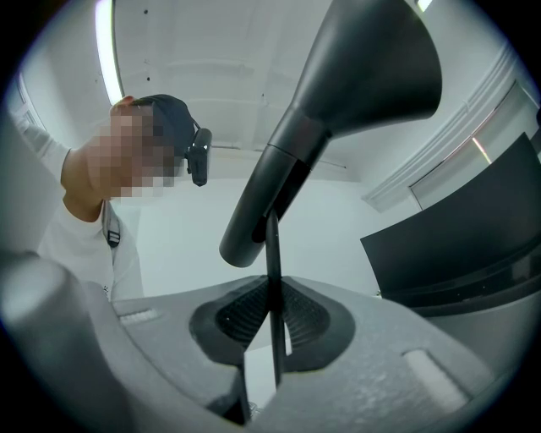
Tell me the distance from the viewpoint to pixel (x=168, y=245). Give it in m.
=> 1.15 m
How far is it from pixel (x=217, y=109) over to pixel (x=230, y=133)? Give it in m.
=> 0.54 m
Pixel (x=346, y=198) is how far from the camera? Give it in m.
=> 2.51 m
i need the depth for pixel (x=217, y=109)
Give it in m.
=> 1.78 m
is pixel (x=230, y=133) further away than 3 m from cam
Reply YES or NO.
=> NO
